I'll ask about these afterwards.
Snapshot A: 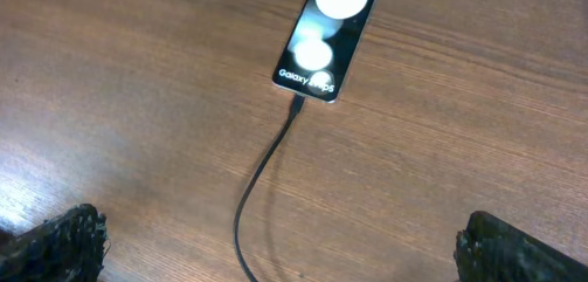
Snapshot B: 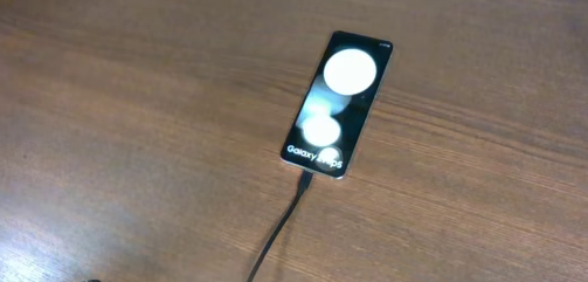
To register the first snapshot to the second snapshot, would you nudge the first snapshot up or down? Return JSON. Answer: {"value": "down"}
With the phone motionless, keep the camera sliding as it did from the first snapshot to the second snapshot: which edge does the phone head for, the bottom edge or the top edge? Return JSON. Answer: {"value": "the bottom edge"}
